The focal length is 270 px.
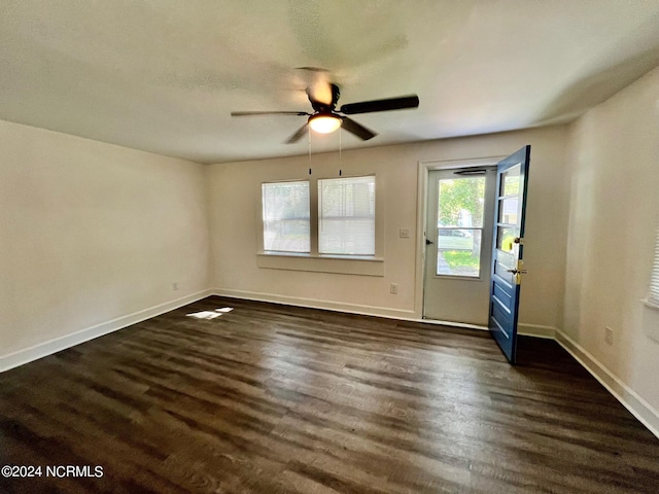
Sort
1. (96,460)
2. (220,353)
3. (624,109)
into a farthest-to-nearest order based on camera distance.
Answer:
(220,353), (624,109), (96,460)

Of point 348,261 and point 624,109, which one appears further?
point 348,261

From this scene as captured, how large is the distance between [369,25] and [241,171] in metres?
3.61

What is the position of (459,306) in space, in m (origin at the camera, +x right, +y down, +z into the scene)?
(1.71, 0.78, 3.54)

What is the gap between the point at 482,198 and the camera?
334 cm

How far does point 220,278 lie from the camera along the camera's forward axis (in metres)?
4.93

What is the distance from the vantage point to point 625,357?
2016 mm

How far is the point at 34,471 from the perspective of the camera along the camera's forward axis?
1533 mm

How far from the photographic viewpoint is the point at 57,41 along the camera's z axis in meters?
1.44

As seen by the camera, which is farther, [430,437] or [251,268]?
[251,268]

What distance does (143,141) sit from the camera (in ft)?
10.7

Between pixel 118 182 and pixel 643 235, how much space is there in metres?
5.20

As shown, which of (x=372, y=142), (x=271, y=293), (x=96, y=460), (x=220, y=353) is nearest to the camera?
(x=96, y=460)

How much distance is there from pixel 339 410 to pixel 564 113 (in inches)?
130

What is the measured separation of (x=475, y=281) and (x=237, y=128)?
3.34 metres

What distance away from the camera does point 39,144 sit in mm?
2758

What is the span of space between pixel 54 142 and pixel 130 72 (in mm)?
1978

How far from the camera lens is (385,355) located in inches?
108

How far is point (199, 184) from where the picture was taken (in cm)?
463

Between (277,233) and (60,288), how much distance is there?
2671mm

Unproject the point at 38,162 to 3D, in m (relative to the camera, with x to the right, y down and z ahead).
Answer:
(-2.98, -0.87, 2.76)

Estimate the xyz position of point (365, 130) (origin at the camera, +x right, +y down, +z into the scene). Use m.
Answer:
(0.29, -0.96, 2.21)

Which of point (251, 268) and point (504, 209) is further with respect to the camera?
point (251, 268)
